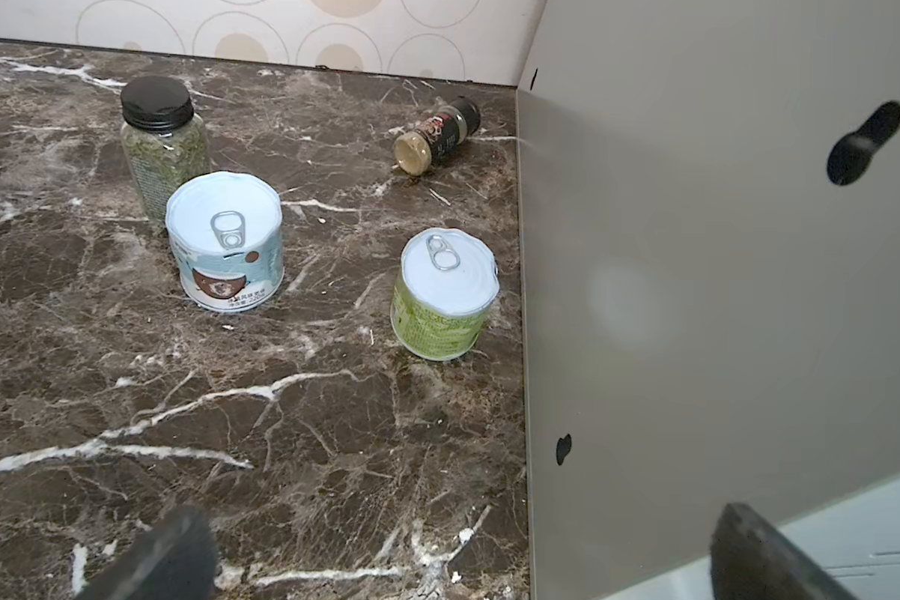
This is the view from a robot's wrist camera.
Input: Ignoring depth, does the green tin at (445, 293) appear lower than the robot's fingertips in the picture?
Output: No.
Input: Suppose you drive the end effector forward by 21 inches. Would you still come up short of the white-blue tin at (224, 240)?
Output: no
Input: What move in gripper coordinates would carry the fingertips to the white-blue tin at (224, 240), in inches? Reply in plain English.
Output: The TCP reaches the white-blue tin at (224, 240) after a tool-frame translation of 6.1 inches to the left, 2.3 inches down and 9.7 inches forward.
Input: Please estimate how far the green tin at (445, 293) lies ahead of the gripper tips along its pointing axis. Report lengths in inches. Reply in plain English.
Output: Measured along the approach axis, the fingertips are short of the green tin at (445, 293) by 9.6 inches.
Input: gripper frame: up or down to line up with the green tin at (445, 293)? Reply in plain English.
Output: To aim directly at the green tin at (445, 293), the end effector must shift, in its own frame, down.
